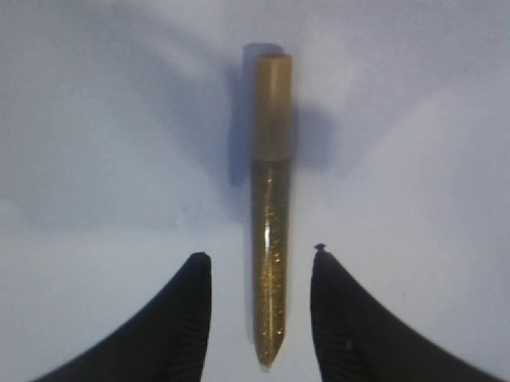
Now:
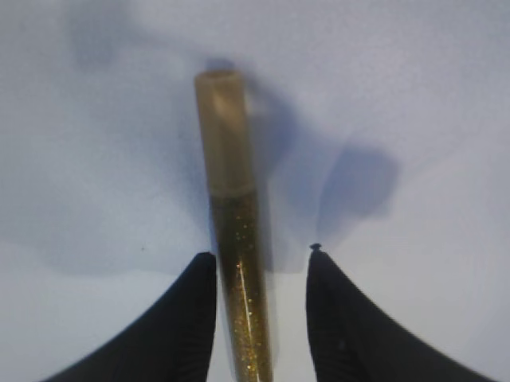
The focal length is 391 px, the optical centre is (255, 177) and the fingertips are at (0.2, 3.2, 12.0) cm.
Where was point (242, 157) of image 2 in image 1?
[284, 129]
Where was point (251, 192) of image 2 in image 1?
[287, 158]
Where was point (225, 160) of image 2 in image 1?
[270, 130]
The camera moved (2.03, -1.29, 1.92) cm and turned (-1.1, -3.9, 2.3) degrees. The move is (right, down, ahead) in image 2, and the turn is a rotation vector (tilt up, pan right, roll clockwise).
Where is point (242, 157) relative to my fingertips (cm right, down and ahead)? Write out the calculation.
Match in image 1: (284, 129)
Lens distortion: small
Corrected for the turn = (284, 129) rotated by (1.1, 3.9, -2.3) degrees = (309, 119)
Parallax in x = 309 - 242 = 67 px
Pixels from centre = 309 - 255 = 54 px
Depth = (focal length × move right - pixels from centre × move ahead) / parallax = (391 × 2.03 - 54 × 1.92) / 67 = (793.73 - 103.68) / 67 = 690.05 / 67 = 10.3 cm
Right of the camera = (x - centre x) × depth / focal length = (242 - 255) × 10.3 / 391 = -0.3 cm
Down from the camera = (y - centre y) × depth / focal length = (157 - 177) × 10.3 / 391 = -0.5 cm
From the fingertips = (right, down, depth) - fingertips = (-0.3, -0.5, 10.3) - (0.2, 3.2, 12.0) = (-0.5, -3.7, -1.7) cm
Is that point where the fingertips would close? no
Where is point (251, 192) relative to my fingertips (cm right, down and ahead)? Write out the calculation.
Match in image 1: (287, 158)
Lens distortion: small
Corrected for the turn = (287, 158) rotated by (1.1, 3.9, -2.3) degrees = (313, 148)
Parallax in x = 313 - 251 = 62 px
Pixels from centre = 313 - 255 = 58 px
Depth = (focal length × move right - pixels from centre × move ahead) / parallax = (391 × 2.03 - 58 × 1.92) / 62 = (793.73 - 111.36) / 62 = 682.37 / 62 = 11.0 cm
Right of the camera = (x - centre x) × depth / focal length = (251 - 255) × 11.0 / 391 = -0.1 cm
Down from the camera = (y - centre y) × depth / focal length = (192 - 177) × 11.0 / 391 = 0.4 cm
From the fingertips = (right, down, depth) - fingertips = (-0.1, 0.4, 11.0) - (0.2, 3.2, 12.0) = (-0.3, -2.8, -1.0) cm
Is that point where the fingertips would close? no
